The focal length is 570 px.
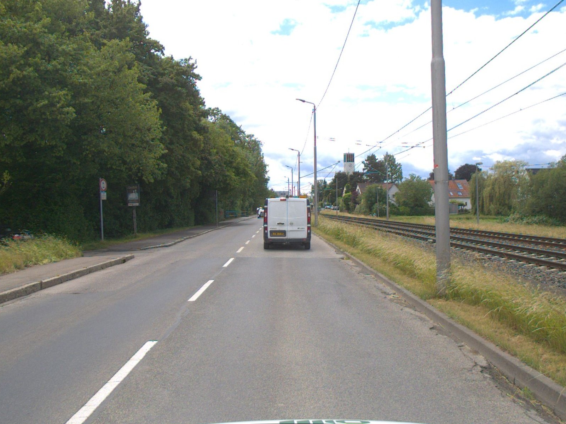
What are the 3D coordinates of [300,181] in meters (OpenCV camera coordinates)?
(2.25, -3.83, 74.08)

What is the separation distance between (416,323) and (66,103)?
20.2 meters

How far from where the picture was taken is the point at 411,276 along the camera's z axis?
12179 mm

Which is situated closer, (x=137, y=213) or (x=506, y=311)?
(x=506, y=311)

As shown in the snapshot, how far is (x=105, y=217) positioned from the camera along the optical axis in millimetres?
34170

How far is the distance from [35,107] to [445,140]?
1842 centimetres

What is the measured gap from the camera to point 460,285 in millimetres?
8866

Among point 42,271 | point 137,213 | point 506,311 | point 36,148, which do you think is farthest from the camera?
point 137,213

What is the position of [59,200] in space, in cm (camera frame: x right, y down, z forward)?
(-1088, -55, 2814)

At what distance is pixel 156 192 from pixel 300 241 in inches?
820

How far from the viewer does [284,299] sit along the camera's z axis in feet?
32.5

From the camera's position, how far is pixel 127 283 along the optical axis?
43.6ft

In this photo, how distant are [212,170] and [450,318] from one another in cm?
4110

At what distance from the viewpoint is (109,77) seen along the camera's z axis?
2541 cm

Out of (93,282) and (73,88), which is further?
(73,88)

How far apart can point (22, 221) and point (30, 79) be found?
7769 millimetres

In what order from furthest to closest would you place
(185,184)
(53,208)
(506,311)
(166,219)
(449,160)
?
1. (166,219)
2. (185,184)
3. (53,208)
4. (449,160)
5. (506,311)

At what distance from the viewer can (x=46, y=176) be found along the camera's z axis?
25991 millimetres

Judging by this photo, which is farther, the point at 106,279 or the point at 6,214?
the point at 6,214

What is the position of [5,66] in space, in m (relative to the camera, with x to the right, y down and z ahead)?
(-10.40, -5.18, 21.58)

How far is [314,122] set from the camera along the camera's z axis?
1635 inches

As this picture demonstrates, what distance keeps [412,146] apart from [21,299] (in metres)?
34.5

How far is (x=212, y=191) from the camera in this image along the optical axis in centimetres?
5299
